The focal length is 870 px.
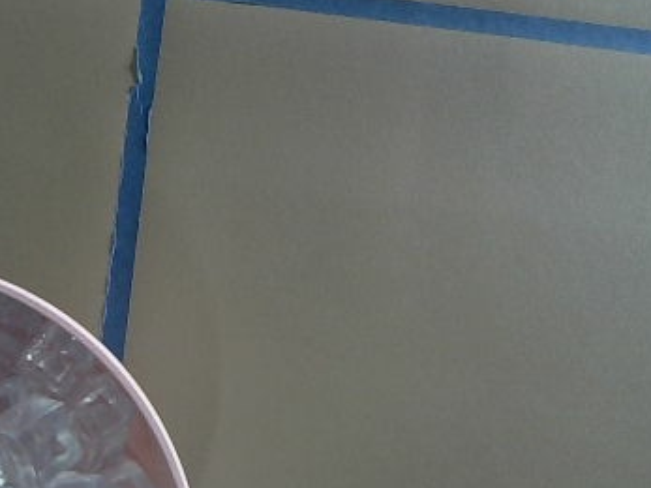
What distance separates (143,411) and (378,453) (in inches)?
5.53

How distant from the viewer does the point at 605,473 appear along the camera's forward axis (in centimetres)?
39.0

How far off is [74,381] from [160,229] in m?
0.084

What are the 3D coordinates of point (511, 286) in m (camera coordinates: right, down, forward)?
(0.079, 0.018, 0.381)

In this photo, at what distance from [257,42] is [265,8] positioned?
0.048 feet

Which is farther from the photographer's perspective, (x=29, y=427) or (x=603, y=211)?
(x=603, y=211)

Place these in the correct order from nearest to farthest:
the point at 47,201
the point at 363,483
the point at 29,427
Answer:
1. the point at 29,427
2. the point at 47,201
3. the point at 363,483

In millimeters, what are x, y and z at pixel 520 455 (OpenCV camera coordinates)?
(83, 90, 385)

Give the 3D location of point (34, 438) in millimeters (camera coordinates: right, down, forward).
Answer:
(-101, 68, 299)

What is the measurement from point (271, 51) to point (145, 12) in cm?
5.5

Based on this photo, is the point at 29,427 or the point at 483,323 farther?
the point at 483,323

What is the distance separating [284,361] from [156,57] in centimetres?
13.9

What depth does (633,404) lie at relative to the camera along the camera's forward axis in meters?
0.390

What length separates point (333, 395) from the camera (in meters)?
0.373

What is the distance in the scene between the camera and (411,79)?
0.370 metres

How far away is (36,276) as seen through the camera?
1.162 ft

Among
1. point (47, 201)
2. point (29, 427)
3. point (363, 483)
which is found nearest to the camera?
point (29, 427)

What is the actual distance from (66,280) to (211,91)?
3.93 inches

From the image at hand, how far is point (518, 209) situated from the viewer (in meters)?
0.379

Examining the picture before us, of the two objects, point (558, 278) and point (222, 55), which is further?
point (558, 278)

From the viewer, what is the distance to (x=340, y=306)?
1.219ft

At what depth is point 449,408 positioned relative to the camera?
0.380 m

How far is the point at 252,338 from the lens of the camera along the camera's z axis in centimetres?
36.7
